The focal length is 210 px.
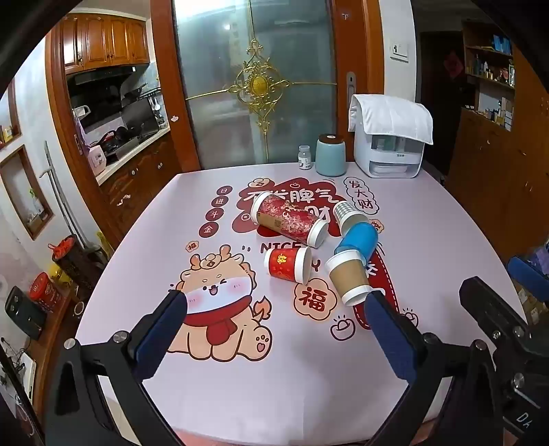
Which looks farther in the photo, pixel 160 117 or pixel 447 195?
pixel 160 117

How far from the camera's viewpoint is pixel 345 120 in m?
0.721

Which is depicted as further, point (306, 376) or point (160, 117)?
point (160, 117)

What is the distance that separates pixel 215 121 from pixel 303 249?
0.695 metres

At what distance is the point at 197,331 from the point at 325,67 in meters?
0.923

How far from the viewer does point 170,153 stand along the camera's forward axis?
2.017m

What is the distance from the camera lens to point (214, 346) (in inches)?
12.47

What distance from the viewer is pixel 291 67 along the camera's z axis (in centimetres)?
61.5

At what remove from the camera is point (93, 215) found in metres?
1.024

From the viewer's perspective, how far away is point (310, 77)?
0.640 meters

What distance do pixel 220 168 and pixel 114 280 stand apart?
0.661 metres

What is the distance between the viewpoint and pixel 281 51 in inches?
22.52

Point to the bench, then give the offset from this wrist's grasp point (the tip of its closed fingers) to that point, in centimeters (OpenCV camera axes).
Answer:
[275, 377], offset (0.3, 19.1, 14.1)

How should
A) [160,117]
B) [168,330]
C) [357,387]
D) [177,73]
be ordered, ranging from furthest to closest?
[160,117] → [177,73] → [357,387] → [168,330]

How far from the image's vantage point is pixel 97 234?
1.114 m

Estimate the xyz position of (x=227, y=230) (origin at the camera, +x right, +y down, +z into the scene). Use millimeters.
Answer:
(-121, -7, 548)

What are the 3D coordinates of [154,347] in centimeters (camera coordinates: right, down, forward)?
(-5.2, 5.0, 7.1)

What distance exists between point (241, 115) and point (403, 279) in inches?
31.42
